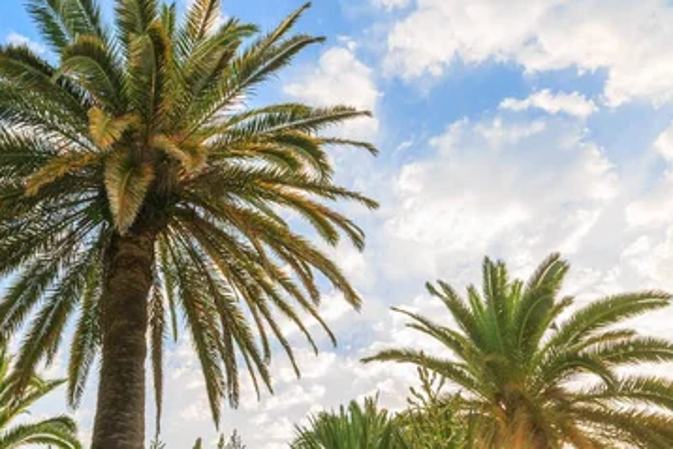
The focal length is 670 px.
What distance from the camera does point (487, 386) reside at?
14881 mm

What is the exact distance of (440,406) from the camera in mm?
5081

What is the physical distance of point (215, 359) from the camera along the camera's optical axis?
1214 centimetres

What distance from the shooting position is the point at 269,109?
1066 centimetres

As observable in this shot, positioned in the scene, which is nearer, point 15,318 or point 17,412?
point 15,318

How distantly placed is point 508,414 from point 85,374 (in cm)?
901

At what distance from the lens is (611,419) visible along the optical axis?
14.6 meters

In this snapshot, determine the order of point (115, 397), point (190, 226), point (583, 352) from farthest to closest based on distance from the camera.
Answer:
point (583, 352) → point (190, 226) → point (115, 397)

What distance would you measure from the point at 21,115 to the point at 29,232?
2.01 meters

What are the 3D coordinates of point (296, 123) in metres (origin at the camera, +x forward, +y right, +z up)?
(10.76, -0.66, 1.60)

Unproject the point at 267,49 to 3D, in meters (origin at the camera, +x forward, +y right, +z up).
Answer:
(10.49, -1.08, 2.69)

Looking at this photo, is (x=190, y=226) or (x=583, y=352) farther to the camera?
(x=583, y=352)

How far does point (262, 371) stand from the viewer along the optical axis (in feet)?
41.1

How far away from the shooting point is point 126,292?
377 inches

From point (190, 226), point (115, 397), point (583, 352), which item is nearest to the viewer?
point (115, 397)

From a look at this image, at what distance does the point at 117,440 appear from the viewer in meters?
8.45

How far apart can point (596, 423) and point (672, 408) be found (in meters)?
1.48

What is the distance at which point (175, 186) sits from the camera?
33.5 feet

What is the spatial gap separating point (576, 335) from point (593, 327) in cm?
39

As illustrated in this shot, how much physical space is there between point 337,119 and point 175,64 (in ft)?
9.27

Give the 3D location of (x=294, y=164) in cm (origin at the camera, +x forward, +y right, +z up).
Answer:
(1020, -66, 90)

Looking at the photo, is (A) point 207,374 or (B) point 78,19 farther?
(A) point 207,374

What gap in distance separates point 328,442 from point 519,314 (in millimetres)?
9492
